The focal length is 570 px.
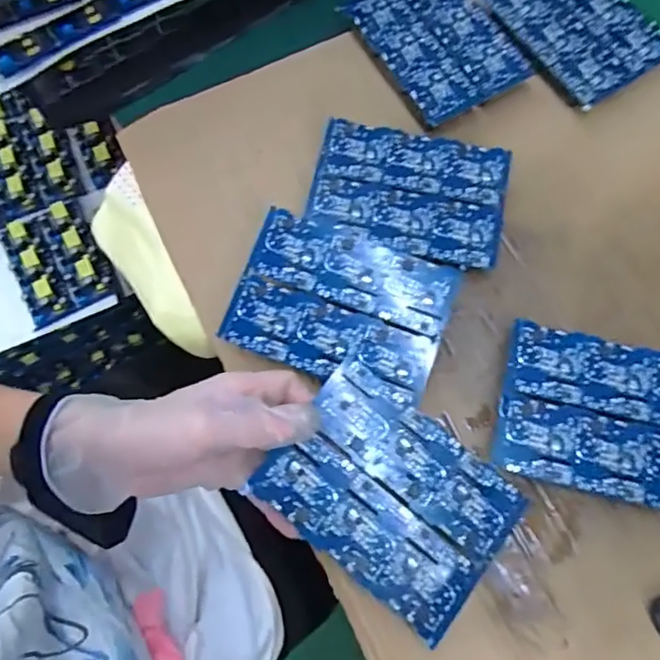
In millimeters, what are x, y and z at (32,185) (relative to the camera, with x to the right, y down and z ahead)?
(-353, -172, 672)

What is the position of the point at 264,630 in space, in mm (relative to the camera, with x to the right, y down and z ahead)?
(-54, 246, 477)

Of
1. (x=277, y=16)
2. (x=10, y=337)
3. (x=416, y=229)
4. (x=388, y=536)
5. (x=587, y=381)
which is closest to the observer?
(x=388, y=536)

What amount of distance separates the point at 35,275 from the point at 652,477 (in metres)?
0.615

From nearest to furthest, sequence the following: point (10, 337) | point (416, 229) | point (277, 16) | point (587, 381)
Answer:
point (587, 381) < point (416, 229) < point (277, 16) < point (10, 337)

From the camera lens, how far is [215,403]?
316 millimetres

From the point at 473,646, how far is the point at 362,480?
114 mm

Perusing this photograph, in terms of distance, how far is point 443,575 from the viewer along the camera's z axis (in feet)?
1.040

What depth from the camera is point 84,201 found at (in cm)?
68.3

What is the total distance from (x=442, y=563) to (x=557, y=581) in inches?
2.95

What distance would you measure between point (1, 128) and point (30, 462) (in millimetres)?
539

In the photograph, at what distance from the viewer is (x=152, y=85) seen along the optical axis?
18.18 inches

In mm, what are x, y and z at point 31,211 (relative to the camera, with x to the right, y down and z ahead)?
(-349, -140, 665)

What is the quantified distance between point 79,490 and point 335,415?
15.2 cm

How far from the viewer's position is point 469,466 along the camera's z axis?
13.06 inches

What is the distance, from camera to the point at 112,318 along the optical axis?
71.5 cm

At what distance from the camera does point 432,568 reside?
1.042ft

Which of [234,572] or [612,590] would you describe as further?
[234,572]

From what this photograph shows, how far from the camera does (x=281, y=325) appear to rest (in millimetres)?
365

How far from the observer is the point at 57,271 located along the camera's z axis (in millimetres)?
640

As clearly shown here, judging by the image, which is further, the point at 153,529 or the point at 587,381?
the point at 153,529

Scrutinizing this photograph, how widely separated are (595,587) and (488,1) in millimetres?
436

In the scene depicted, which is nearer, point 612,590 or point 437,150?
point 612,590
